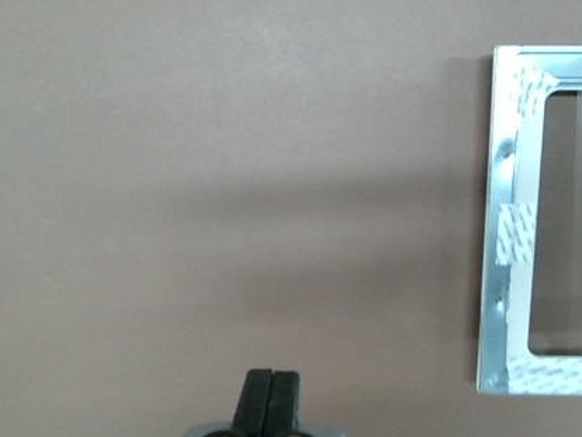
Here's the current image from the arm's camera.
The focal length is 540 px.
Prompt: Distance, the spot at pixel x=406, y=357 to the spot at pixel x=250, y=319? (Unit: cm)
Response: 14.6 centimetres

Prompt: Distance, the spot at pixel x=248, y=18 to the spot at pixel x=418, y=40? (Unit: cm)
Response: 14.1 centimetres

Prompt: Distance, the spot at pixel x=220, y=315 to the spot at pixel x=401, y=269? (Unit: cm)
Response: 16.7 centimetres

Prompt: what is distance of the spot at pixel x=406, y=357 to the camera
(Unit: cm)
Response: 49.4 centimetres

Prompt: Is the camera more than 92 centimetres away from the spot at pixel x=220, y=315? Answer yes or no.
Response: No

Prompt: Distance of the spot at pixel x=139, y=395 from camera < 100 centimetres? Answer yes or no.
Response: Yes

